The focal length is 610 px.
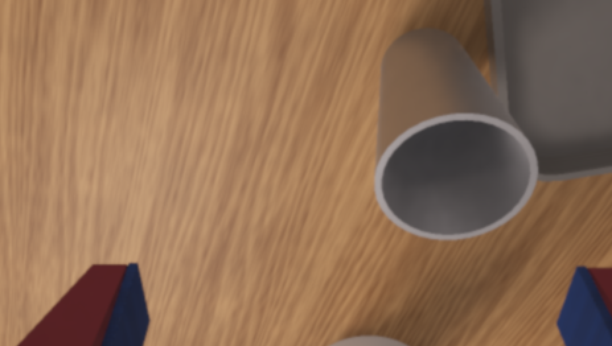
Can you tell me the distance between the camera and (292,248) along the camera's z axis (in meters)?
0.428

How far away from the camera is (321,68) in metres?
0.340

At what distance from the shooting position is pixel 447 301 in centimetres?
45.6

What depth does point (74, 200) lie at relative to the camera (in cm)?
40.7

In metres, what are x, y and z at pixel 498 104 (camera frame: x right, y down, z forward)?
(0.082, -0.029, 0.256)

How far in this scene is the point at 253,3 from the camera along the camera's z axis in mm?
317

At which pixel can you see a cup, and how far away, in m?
(446, 157), 0.311 m

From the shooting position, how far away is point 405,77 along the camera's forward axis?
0.923ft

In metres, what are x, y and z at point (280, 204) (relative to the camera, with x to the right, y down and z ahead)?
(-0.016, 0.020, 0.403)

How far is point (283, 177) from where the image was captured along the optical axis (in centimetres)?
38.9

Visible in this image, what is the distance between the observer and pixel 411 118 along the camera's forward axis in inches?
9.71
